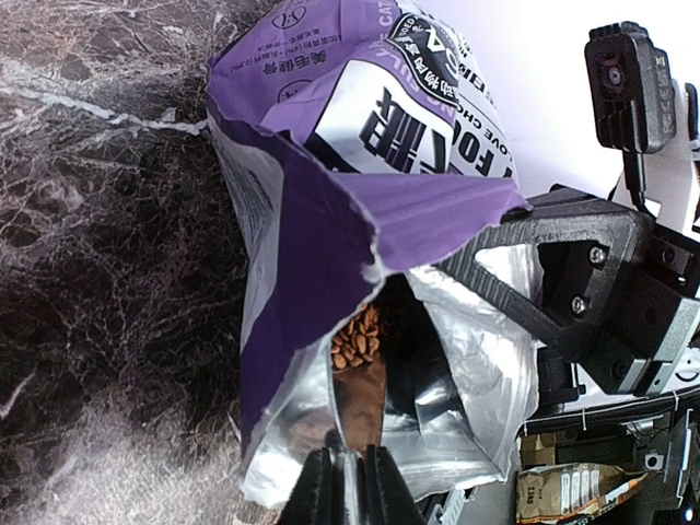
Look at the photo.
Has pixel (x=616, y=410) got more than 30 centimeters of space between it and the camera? yes
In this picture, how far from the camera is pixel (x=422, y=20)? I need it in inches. approx. 6.3 inches
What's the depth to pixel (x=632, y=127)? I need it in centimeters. approx. 11.1 centimeters
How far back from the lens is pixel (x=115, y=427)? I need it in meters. approx. 0.123 meters
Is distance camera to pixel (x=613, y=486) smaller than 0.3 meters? no
